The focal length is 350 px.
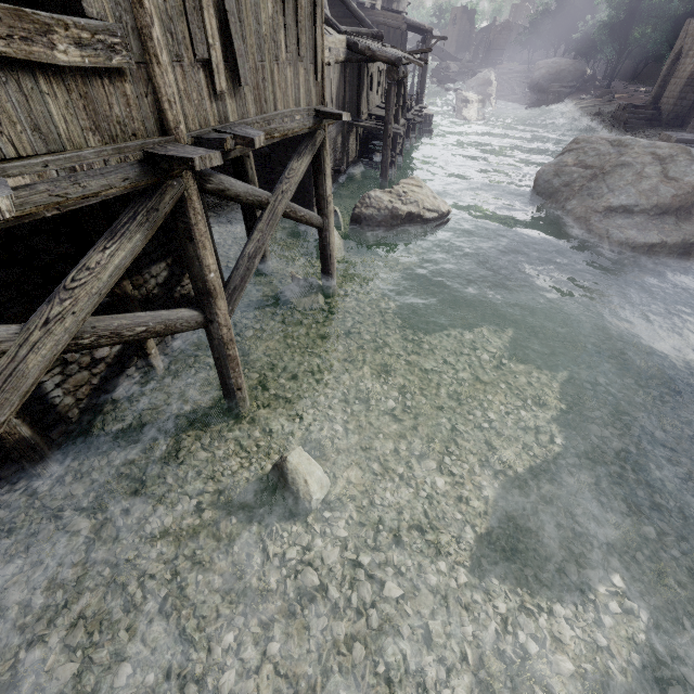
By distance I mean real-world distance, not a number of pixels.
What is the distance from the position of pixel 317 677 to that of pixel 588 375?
321 inches

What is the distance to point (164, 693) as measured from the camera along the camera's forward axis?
391 cm

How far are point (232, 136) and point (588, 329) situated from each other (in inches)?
398

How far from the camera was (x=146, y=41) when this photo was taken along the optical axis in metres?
3.46

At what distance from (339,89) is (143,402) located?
49.1ft

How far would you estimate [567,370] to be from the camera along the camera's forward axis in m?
8.48

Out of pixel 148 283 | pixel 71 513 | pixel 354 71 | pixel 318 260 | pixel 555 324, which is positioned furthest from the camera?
pixel 354 71

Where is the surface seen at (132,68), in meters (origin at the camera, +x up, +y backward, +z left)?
(2.75, -3.43, 2.12)

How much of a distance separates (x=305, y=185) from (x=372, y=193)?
2615mm

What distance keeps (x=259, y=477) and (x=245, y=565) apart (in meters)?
1.37

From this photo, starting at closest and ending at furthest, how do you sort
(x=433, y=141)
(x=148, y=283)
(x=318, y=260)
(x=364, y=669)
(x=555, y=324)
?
(x=364, y=669) < (x=148, y=283) < (x=555, y=324) < (x=318, y=260) < (x=433, y=141)

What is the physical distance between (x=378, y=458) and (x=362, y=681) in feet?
9.83

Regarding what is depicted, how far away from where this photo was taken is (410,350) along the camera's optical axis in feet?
28.7

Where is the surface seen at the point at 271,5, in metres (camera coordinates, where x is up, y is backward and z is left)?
(5.03, -5.12, 1.11)

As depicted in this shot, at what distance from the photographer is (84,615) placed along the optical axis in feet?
14.3

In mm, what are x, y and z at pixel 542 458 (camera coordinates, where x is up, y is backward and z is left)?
(-2106, -6574, -3708)

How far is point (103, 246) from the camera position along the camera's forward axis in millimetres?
3568

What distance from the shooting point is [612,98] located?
124ft

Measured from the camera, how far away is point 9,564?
4637 millimetres

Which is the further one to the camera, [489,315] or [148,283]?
[489,315]

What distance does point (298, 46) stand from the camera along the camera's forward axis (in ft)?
19.8

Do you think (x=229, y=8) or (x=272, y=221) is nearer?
(x=229, y=8)

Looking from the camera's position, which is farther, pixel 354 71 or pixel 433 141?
pixel 433 141
